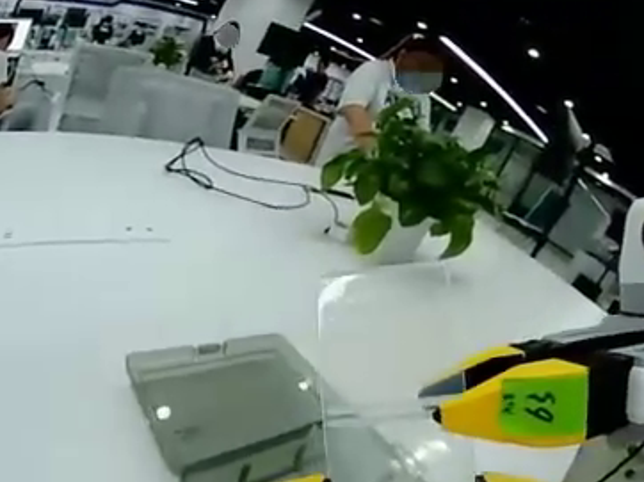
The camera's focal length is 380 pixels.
1. Is the surface at column 390, row 130 nearer than 58 in to the camera or not?
yes
2. Could you check if the surface at column 171, row 128 is closer to the camera than 20 in?
no
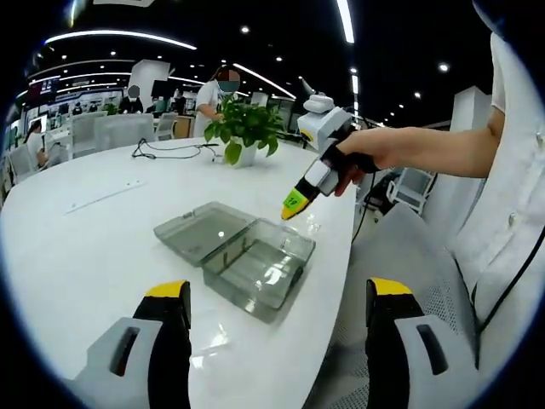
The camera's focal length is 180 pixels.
3. Is the surface at column 157, row 91 nearer than 210 in to the camera or not?
yes
4. Could you check if the surface at column 290, row 147 is closer to the camera than 40 in?
no
